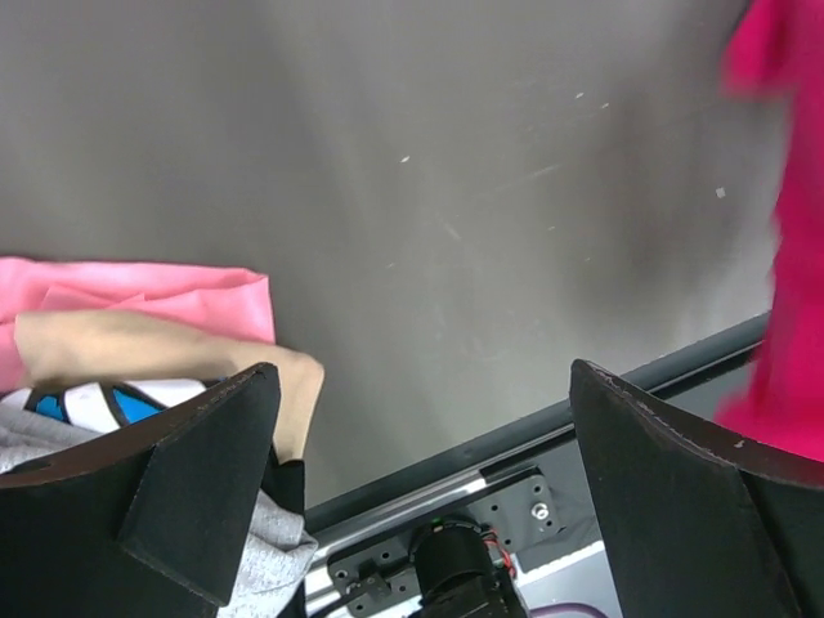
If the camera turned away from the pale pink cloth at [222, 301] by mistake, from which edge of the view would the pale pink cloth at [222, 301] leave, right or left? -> left
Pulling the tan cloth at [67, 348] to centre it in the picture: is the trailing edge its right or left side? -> left
